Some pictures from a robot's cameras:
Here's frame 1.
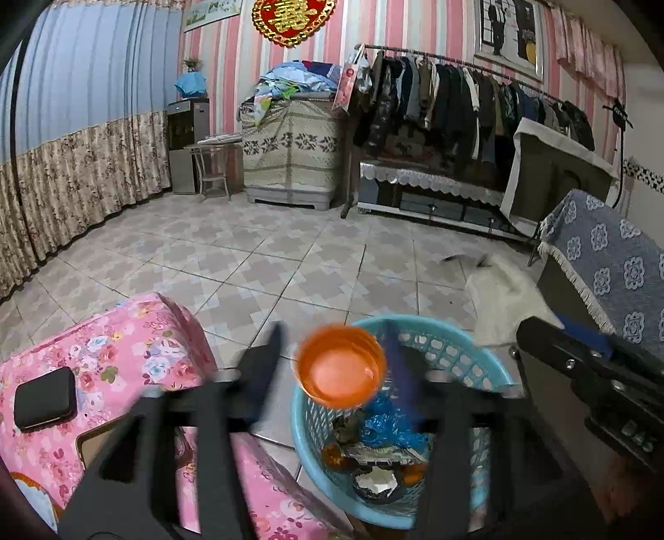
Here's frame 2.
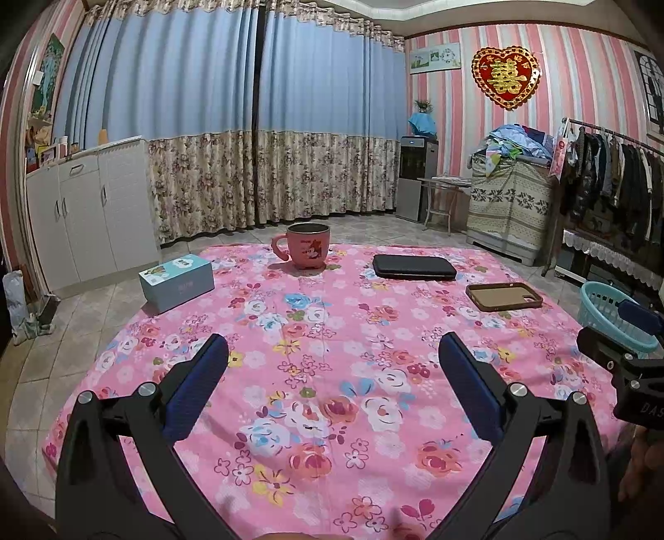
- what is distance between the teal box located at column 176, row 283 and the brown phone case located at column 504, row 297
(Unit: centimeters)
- 52.0 cm
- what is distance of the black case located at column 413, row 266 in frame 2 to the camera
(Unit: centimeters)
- 45.3 cm
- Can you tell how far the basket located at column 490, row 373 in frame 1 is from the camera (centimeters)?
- 24.3 cm
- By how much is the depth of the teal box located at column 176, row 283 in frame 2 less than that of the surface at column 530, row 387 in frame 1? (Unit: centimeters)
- 29.8 cm
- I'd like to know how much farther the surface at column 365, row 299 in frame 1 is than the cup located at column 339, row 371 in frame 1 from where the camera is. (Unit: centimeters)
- 101.0 cm
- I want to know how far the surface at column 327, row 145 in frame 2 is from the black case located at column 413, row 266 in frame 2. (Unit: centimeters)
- 243.8 cm
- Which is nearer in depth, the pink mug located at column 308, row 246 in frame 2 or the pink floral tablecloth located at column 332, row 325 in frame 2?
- the pink floral tablecloth
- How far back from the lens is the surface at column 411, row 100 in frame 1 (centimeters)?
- 131.9 cm
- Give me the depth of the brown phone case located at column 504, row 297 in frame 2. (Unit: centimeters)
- 36.3 cm
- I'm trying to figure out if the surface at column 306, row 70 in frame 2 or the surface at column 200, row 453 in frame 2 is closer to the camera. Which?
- the surface at column 200, row 453 in frame 2
